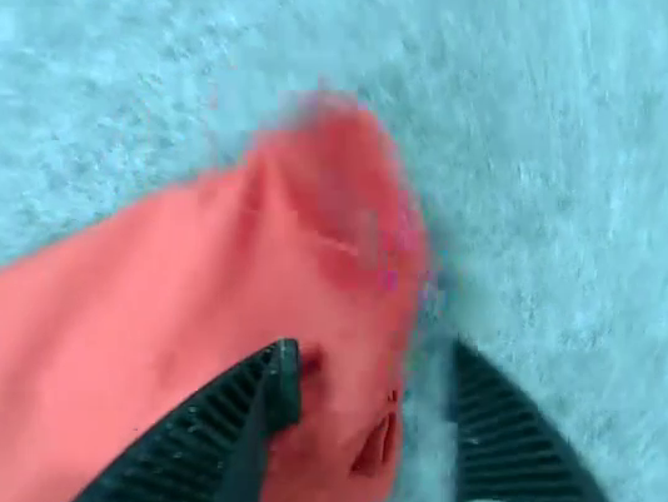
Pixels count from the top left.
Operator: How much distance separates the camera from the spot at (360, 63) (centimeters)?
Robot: Roughly 19.3 cm
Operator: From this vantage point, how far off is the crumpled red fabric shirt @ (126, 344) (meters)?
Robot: Roughly 0.155 m
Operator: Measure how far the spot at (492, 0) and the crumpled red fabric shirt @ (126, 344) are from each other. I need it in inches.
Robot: Roughly 6.6 in
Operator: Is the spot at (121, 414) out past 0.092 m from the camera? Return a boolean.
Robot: True
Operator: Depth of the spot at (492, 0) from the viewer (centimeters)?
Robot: Roughly 20.6 cm
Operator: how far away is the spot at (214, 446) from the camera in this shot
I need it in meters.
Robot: Roughly 0.094 m
